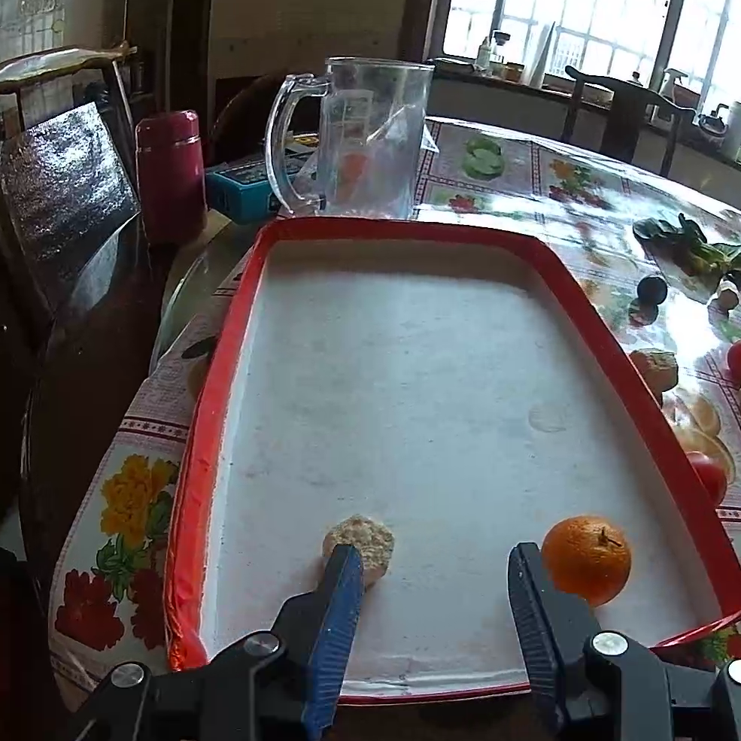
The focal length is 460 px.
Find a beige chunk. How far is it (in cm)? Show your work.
Position in the image: (367, 535)
Opposite edges: (332, 527), (388, 565)
Apparent size = √((388 - 332)² + (565 - 527)²) = 68 px
True size ≈ 2.3 cm
Depth = focal length · true size / apparent size = 460 · 2.3 / 68 = 15.6 cm
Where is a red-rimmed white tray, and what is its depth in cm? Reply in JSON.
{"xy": [434, 382], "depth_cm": 24.0}
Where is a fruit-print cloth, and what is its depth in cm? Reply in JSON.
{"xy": [129, 535], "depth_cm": 16.0}
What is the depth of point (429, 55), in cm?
127.5
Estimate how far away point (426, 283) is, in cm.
30.6
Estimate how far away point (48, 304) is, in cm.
43.5
